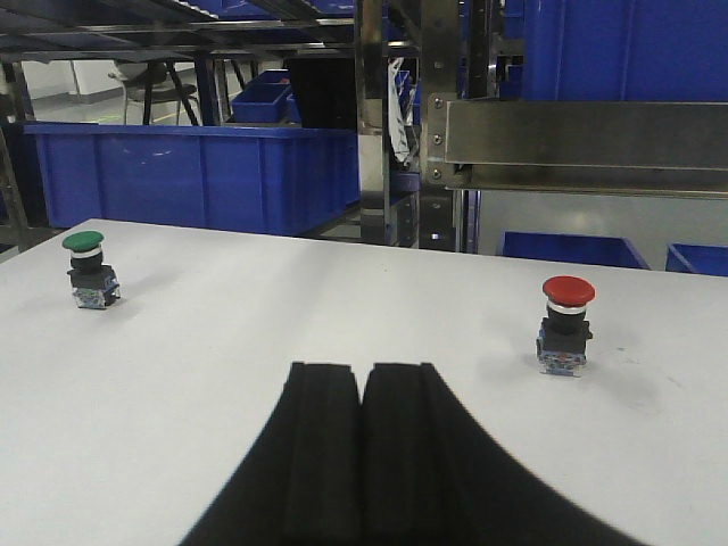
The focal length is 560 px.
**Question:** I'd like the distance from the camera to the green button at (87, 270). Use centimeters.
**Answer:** Roughly 57 cm.

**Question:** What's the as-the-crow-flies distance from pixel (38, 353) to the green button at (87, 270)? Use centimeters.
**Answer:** ~10 cm

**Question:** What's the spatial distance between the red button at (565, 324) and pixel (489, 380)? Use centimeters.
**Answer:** Just about 7 cm.

